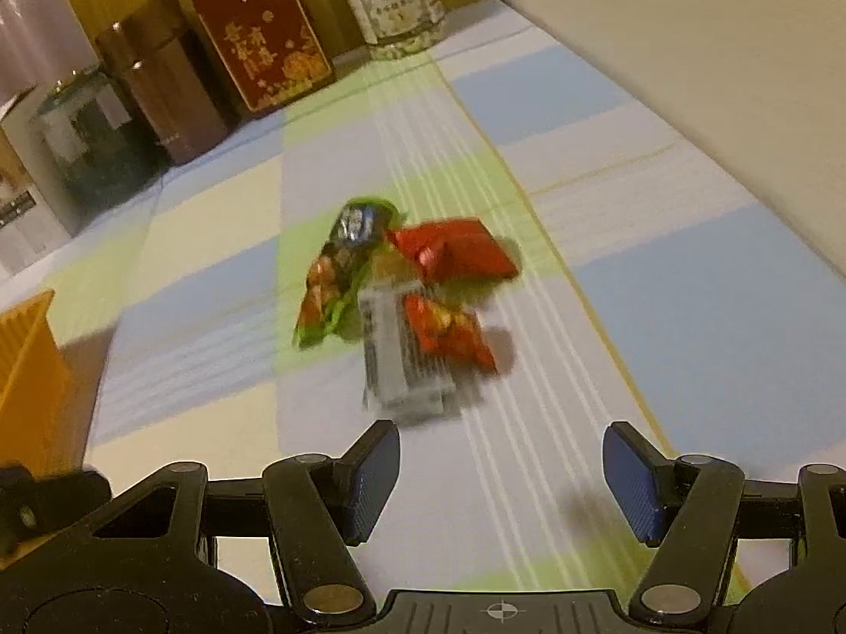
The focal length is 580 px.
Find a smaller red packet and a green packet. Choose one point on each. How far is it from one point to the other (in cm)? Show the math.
Smaller red packet: pixel (445, 331), depth ≈ 25.9 cm
Green packet: pixel (333, 278), depth ≈ 32.6 cm
Gap in the image plane ≈ 7.6 cm
Depth gap = 32.6 − 25.9 = 6.7 cm
Distance = √(gap in the image plane² + depth gap²) = √(7.6² + 6.7²) = 10.1 cm
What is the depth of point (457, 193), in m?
0.39
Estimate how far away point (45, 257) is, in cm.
56.1
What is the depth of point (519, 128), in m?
0.42
